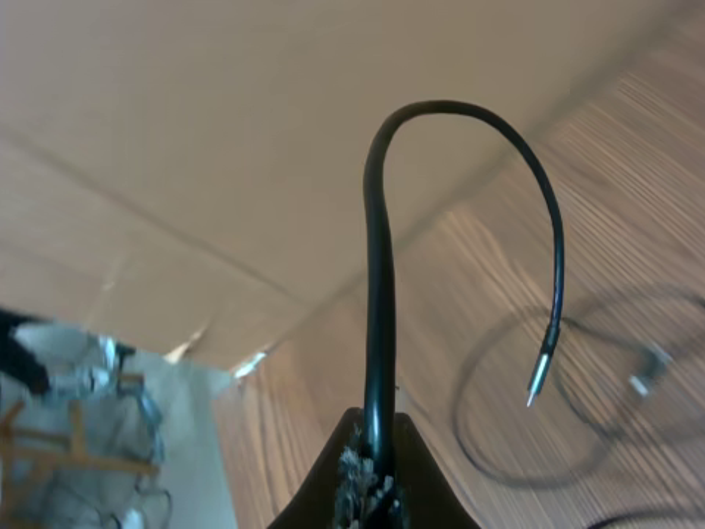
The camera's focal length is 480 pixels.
In camera coordinates, the point at 689,500 has a depth of 33.9 centimeters.
The point at 96,419 has a depth from the camera of 216.7 centimeters.
In camera coordinates, the point at 284,103 has a depth of 40.2 centimeters.
The point at 522,318 is at a depth of 46.6 centimeters.
The point at 682,187 lies at a distance from the point at 284,103 of about 37.8 centimeters.
From the viewpoint of this photo, the point at 96,413 is 218.4 centimeters away.
The depth at the point at 219,143 is 40.5 centimeters.
Relative to the camera, the point at 682,187 sits at a depth of 43.3 centimeters.
